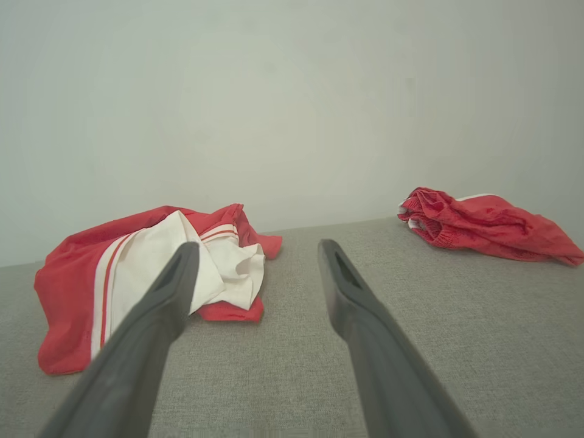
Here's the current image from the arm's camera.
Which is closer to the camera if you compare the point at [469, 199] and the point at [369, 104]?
point at [469, 199]
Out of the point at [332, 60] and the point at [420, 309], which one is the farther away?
point at [332, 60]
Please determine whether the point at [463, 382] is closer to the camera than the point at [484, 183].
yes
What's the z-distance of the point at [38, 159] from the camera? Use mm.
599
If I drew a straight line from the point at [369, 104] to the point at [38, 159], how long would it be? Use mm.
691
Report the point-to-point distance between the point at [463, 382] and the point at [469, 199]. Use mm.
322
